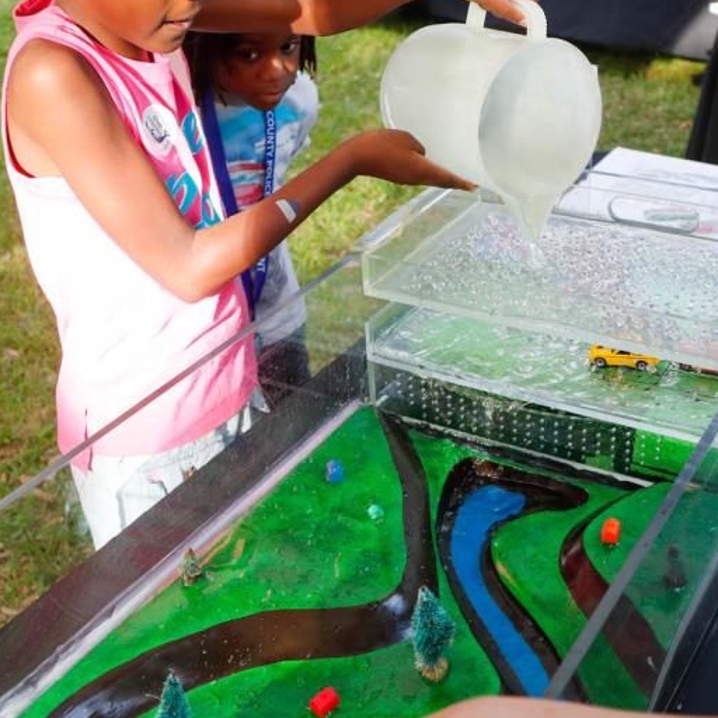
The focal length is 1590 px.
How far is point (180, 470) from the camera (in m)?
1.18
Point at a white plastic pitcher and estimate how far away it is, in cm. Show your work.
Position in the image: (497, 108)
Endpoints: (400, 45), (585, 163)
Size in pixels = √((585 - 400)² + (163 - 45)²) = 219 px
Actual size ≈ 16.5 cm
Depth = focal length × actual size / size in pixels = 1590 × 16.5 / 219 = 119.8 cm
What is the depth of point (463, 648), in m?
1.05
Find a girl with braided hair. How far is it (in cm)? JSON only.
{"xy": [143, 118], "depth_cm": 124.2}
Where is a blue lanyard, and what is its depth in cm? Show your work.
Position in the image: (227, 184)
Endpoints: (213, 89), (257, 313)
Size in pixels = √((257 - 213)² + (313 - 89)²) = 228 px
Actual size ≈ 20.5 cm
Depth = focal length × actual size / size in pixels = 1590 × 20.5 / 228 = 143.0 cm
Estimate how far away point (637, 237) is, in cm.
135.6
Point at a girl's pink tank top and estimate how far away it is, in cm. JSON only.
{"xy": [110, 283], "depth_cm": 126.8}
